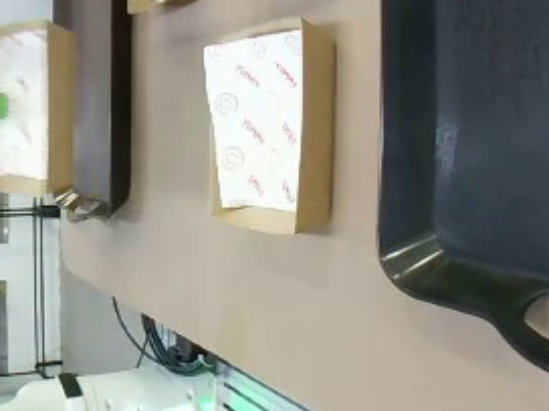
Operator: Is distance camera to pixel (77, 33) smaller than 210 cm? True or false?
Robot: true
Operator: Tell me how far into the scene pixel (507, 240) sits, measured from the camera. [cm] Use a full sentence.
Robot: The estimated depth of pixel (507, 240) from the camera is 35.6 cm.
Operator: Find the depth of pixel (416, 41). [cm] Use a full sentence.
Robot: The z-distance from the camera to pixel (416, 41) is 39.8 cm.
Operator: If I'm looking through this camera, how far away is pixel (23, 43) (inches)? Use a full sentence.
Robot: The estimated depth of pixel (23, 43) from the camera is 23.5 in.
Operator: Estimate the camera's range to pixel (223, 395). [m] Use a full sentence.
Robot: The depth of pixel (223, 395) is 0.929 m.
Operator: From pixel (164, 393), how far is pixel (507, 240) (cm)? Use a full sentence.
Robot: A string stretched from pixel (164, 393) to pixel (507, 240) would measure 71.6 cm.
